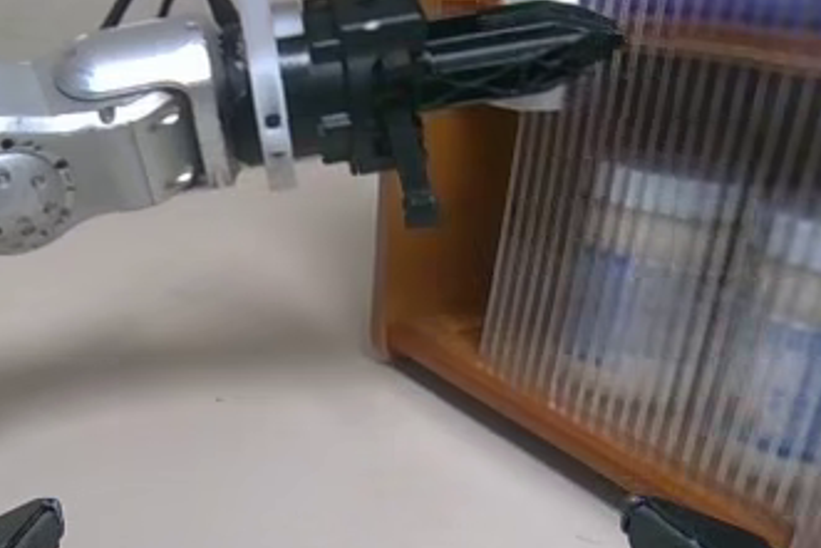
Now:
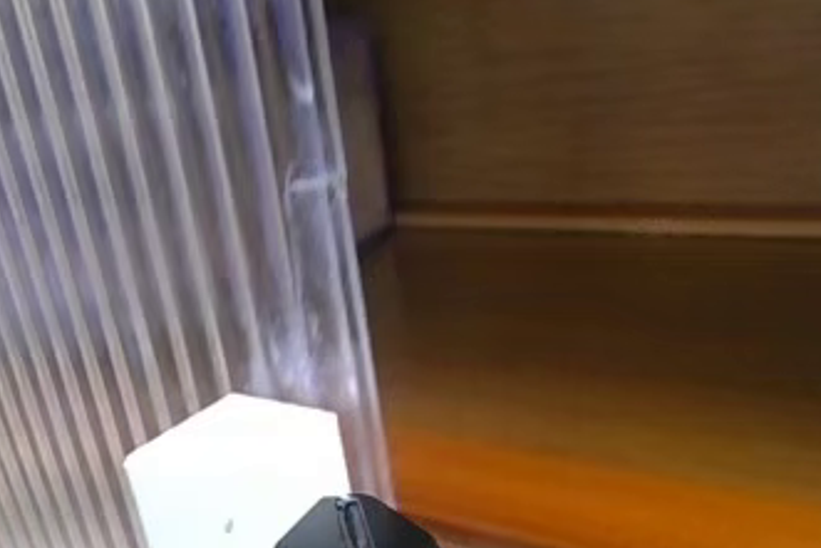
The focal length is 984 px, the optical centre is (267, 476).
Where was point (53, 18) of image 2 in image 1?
out of view
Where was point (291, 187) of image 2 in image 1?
out of view
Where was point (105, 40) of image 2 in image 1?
out of view
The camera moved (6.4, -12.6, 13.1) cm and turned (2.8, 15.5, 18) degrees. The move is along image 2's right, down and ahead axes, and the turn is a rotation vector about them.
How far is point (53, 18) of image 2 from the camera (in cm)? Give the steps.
Match in image 1: out of view, so can't triangulate
Estimated depth ≈ 11.6 cm
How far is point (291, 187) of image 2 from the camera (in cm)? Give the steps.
Match in image 1: out of view, so can't triangulate
Estimated depth ≈ 10.5 cm
